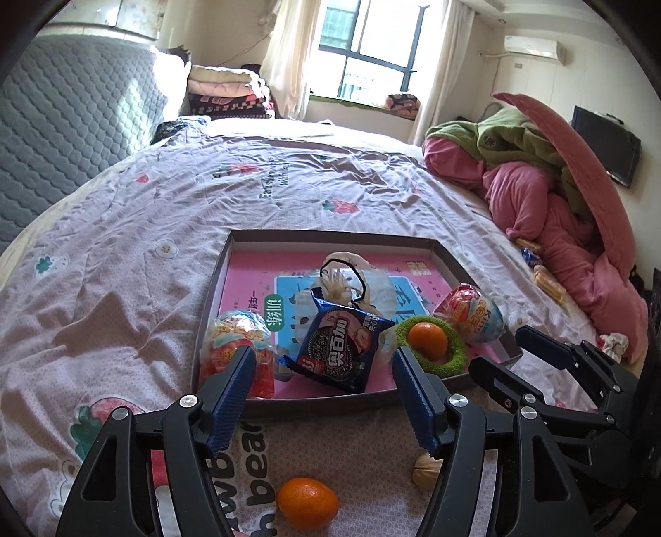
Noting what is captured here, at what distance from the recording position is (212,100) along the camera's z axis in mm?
1299

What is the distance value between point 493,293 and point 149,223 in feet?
1.75

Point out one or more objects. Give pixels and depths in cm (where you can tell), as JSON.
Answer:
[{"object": "white plastic bag", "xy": [351, 281], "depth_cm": 21.9}, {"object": "green ring", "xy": [456, 351]}, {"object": "blue cookie packet", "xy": [340, 349], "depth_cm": 17.7}, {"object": "orange", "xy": [427, 337], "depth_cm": 20.5}, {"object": "walnut", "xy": [425, 474], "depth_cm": 13.3}, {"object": "pink floor", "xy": [317, 259]}]

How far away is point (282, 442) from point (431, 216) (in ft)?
1.70

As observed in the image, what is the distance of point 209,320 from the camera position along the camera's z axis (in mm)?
209

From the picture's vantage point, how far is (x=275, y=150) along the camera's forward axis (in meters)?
0.70

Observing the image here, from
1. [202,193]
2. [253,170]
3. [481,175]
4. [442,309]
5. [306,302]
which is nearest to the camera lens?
[306,302]

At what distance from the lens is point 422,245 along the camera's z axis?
367 millimetres

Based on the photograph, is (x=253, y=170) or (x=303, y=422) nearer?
(x=303, y=422)

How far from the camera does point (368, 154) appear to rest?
81.4 centimetres

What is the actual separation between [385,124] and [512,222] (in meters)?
2.52

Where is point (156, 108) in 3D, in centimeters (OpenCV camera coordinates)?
(-82.3, -84.4, 80.7)

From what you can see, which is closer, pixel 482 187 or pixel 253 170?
pixel 253 170

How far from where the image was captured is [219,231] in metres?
0.35

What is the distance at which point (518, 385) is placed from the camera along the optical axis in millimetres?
103

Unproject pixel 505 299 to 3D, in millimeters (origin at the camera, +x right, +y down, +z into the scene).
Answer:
(286, 26, 334)

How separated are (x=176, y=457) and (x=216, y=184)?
0.51 meters

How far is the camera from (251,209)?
1.358 ft
